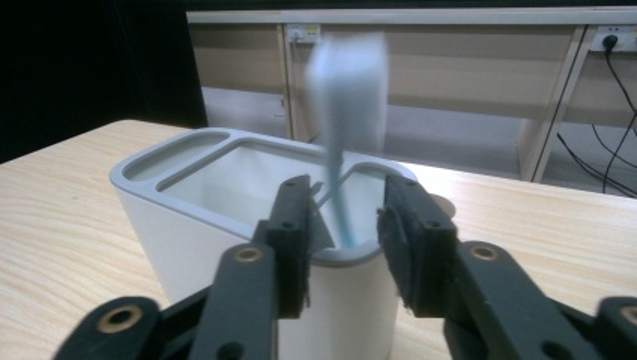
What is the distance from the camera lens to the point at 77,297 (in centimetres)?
24.0

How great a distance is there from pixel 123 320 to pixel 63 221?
0.342 meters

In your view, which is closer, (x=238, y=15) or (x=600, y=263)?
(x=600, y=263)

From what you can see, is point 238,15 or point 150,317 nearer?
point 150,317

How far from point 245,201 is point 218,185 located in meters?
0.025

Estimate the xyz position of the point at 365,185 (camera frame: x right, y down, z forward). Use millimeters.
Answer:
(24, 3, 163)

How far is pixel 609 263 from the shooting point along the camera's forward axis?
0.247 metres

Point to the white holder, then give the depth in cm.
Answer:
(187, 218), 13.2 cm

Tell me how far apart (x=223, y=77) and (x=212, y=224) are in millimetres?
1711

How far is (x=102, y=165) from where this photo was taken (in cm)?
42.0

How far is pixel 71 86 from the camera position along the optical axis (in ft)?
3.520

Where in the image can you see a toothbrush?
(341,135)

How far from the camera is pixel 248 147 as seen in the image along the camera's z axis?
0.199 m

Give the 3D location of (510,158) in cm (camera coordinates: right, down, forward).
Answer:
(98.8, -11.0, 167.1)

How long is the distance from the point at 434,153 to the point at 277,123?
1.015m

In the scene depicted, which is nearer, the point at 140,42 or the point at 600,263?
the point at 600,263

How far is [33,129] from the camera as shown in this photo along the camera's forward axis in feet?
3.310

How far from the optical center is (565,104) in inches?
47.21

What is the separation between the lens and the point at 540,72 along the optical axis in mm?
1178
